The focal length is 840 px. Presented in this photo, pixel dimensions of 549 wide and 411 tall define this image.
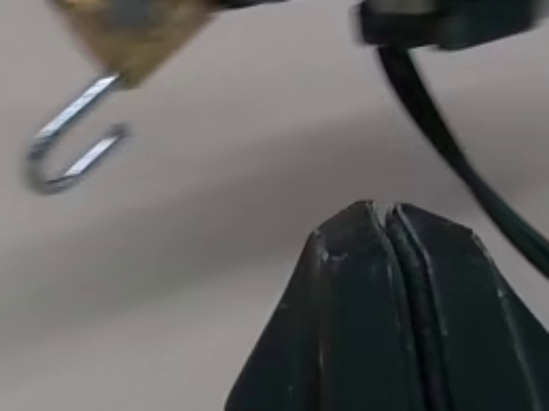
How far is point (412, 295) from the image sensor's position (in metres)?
0.074

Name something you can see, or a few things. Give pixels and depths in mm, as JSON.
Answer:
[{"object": "brass padlock", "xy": [132, 18], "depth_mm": 147}]

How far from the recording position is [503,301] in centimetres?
7.4

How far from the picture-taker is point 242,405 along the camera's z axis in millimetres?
71

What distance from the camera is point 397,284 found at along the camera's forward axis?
0.074 meters

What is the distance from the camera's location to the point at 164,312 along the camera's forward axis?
26.0 cm

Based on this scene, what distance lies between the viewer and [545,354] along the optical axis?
71 mm

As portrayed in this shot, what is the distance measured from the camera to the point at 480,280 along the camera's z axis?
0.247 feet
